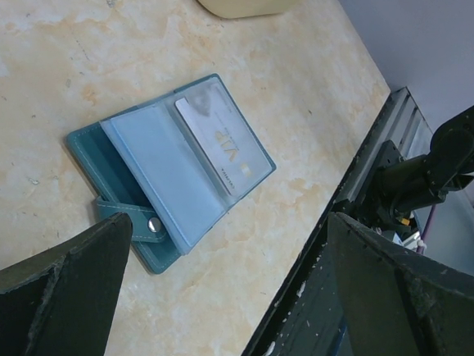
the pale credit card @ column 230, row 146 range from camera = 29.1 centimeters
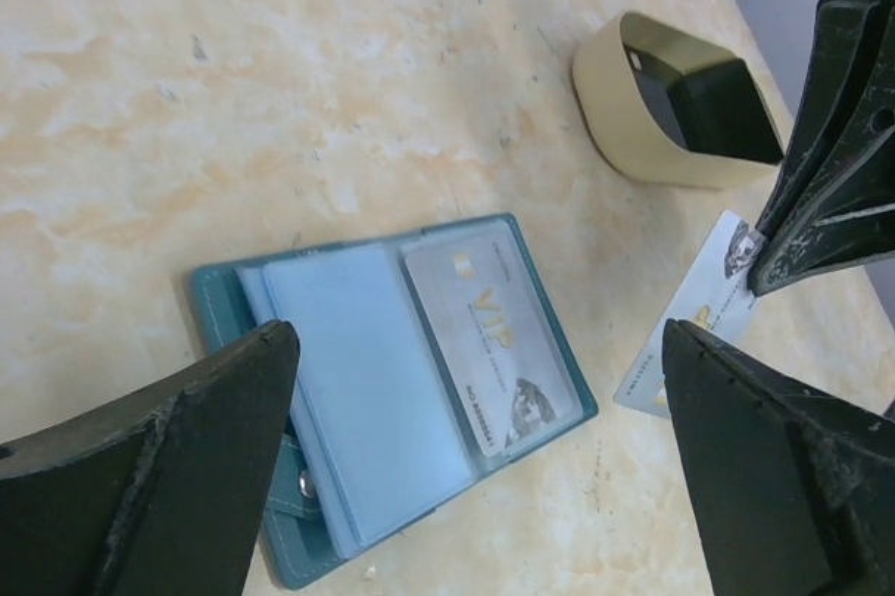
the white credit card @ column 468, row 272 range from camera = 27.1 centimeters
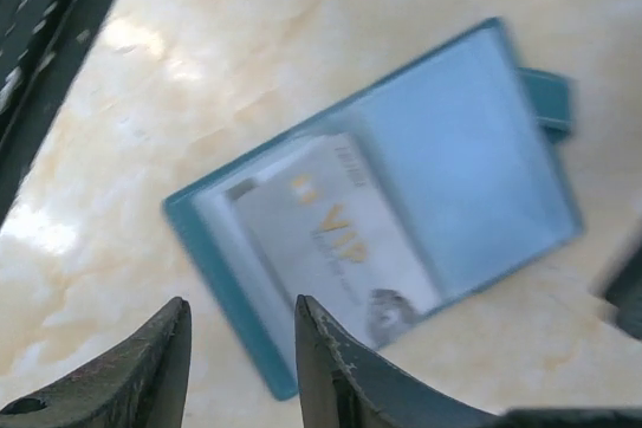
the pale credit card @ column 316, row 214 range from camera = 20.7 centimeters
